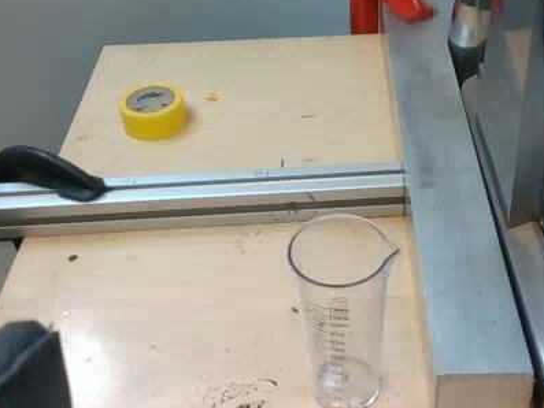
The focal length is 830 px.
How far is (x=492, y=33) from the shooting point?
21.02 inches

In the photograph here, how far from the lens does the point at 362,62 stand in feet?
2.521

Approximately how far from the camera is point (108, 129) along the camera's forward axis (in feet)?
2.355

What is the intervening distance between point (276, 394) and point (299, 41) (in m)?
0.419

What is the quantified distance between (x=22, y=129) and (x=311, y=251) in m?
0.726

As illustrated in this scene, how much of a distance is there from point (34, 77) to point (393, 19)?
1.621ft

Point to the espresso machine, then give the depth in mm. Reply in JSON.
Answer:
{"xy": [535, 17], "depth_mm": 431}

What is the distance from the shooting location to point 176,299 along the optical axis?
0.560 m

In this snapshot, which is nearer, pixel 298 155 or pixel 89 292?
pixel 89 292

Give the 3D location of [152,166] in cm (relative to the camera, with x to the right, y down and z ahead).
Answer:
(-9.6, -3.0, 67.2)

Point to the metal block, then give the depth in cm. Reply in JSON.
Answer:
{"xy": [446, 208], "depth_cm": 53.2}

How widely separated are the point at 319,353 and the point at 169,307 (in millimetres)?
140

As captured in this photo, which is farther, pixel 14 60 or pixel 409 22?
pixel 14 60

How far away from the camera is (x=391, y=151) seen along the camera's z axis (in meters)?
0.661

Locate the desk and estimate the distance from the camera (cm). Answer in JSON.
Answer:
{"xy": [165, 304], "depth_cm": 55.7}

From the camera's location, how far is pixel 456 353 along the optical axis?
44.4 centimetres

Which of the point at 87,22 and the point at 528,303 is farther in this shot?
the point at 87,22

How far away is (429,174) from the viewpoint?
56.0 centimetres

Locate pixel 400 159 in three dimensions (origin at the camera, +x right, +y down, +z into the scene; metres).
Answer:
(0.095, -0.033, 0.607)

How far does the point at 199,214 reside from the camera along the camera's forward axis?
61.3cm
